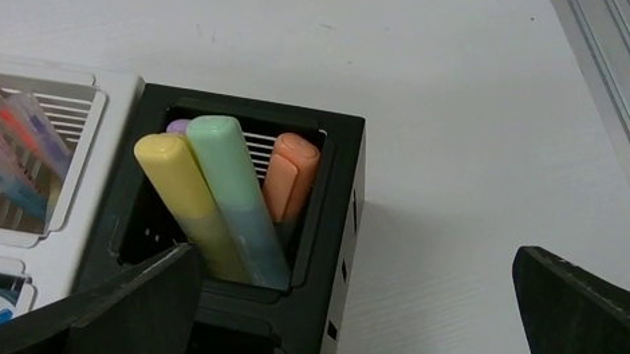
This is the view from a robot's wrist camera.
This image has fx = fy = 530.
Which direction, left or right, do you sweep the yellow marker near x=185, y=207 to get it farther from the gripper, as the camera sees it?
Answer:
left
If something struck the yellow marker near x=185, y=207 on its right as seen in the photo, would the yellow marker near x=185, y=207 move toward the middle or the edge of the frame?
Answer:
the edge
